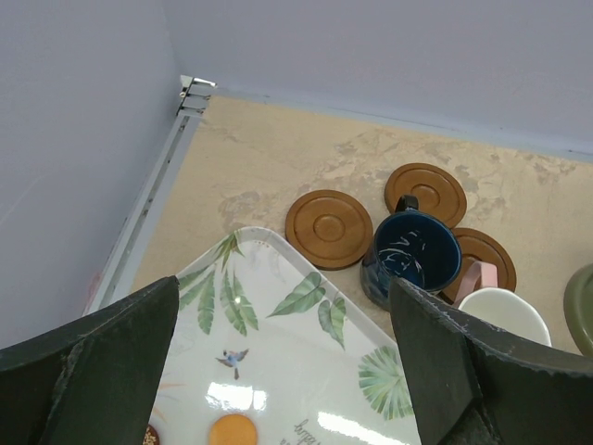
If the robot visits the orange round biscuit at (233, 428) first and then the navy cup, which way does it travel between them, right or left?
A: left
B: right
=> B
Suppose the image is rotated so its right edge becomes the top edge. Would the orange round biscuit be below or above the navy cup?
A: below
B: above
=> A
